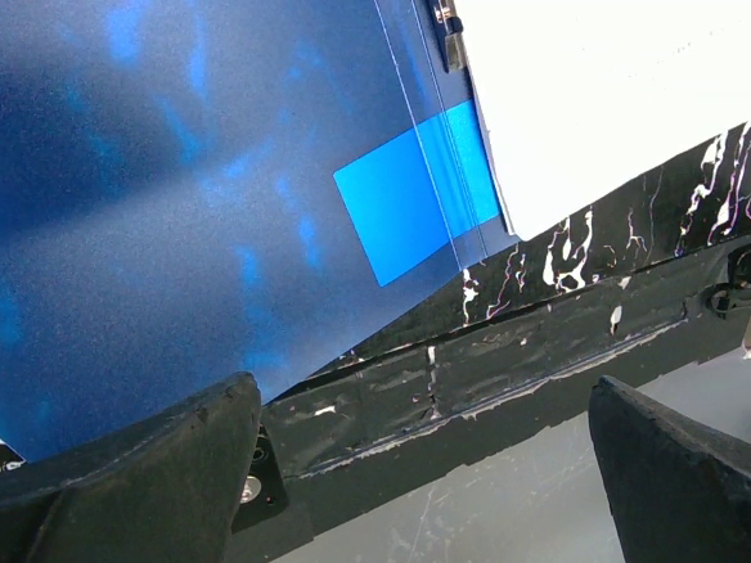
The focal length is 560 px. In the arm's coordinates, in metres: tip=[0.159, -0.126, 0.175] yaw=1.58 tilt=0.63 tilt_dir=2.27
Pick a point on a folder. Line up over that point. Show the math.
Folder: pixel (129, 193)
Where the gripper would land: (266, 213)
Gap right in the picture ≈ -0.058 m
Gap up in the picture ≈ 0.019 m
Picture right, in the arm's axes = (cos(yaw), sin(yaw)) = (cos(1.58), sin(1.58)) = (-0.009, 1.000)
Picture up, in the arm's axes = (-sin(yaw), cos(yaw)) = (-1.000, -0.009)
Move = gap right × picture right + gap up × picture up = -0.058 × (-0.009, 1.000) + 0.019 × (-1.000, -0.009) = (-0.018, -0.058) m
New position = tip + move = (0.159, -0.126) + (-0.018, -0.058) = (0.141, -0.184) m
Length of the move = √((-0.018)² + (-0.058)²) = 0.061 m
Lined up to begin with (within 0.02 m)? 0.061 ≥ 0.02, so no
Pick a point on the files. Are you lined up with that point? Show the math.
Files: pixel (630, 90)
Where the gripper would land: (266, 213)
Gap right in the picture ≈ 0.227 m
Gap up in the picture ≈ 0.047 m
Picture right, in the arm's axes = (cos(yaw), sin(yaw)) = (cos(1.58), sin(1.58)) = (-0.009, 1.000)
Picture up, in the arm's axes = (-sin(yaw), cos(yaw)) = (-1.000, -0.009)
Move = gap right × picture right + gap up × picture up = 0.227 × (-0.009, 1.000) + 0.047 × (-1.000, -0.009) = (-0.049, 0.227) m
New position = tip + move = (0.159, -0.126) + (-0.049, 0.227) = (0.110, 0.101) m
Length of the move = √((-0.049)² + 0.227²) = 0.232 m
Lined up (within 0.02 m)? 0.232 ≥ 0.02, so no
